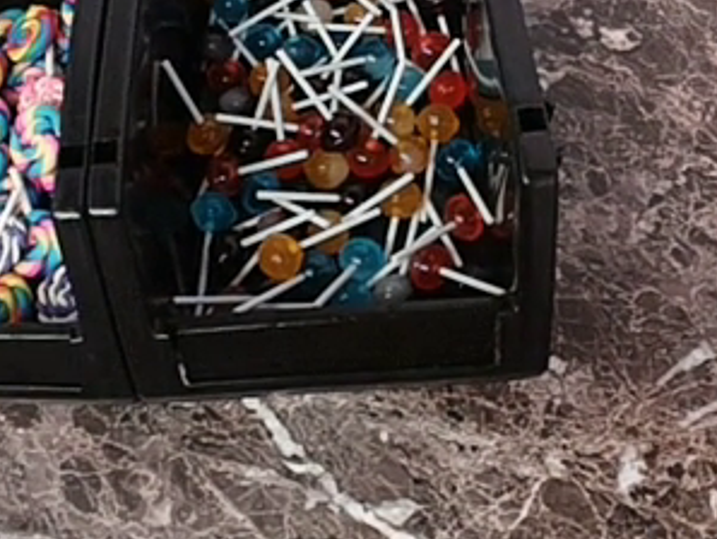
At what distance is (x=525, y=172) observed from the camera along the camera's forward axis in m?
0.20

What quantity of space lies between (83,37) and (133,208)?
5.6cm

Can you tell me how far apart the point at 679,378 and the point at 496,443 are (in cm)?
6.5

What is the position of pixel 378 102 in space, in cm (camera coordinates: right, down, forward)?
(0.7, -5.8, 28.1)

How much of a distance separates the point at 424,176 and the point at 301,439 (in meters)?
0.10

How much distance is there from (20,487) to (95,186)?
12.0 centimetres

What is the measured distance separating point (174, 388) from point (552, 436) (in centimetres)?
11.8

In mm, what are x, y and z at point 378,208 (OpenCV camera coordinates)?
(7, -20, 269)

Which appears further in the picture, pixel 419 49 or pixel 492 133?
pixel 419 49

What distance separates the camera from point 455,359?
231 mm

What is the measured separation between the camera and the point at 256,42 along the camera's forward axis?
0.29 meters

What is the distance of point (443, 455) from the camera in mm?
256

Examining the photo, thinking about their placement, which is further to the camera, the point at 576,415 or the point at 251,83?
the point at 251,83

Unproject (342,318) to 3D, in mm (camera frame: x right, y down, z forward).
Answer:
(-4, 13, 225)

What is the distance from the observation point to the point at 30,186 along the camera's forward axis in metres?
0.28

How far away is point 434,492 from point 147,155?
0.13 metres

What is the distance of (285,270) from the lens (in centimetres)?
25.8

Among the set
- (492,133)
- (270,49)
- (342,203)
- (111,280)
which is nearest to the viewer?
(111,280)

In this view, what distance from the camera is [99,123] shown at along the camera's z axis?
0.21 meters

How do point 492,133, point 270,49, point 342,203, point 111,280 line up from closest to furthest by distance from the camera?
point 111,280
point 492,133
point 342,203
point 270,49

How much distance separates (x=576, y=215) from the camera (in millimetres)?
279

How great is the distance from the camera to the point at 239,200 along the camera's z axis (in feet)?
0.92
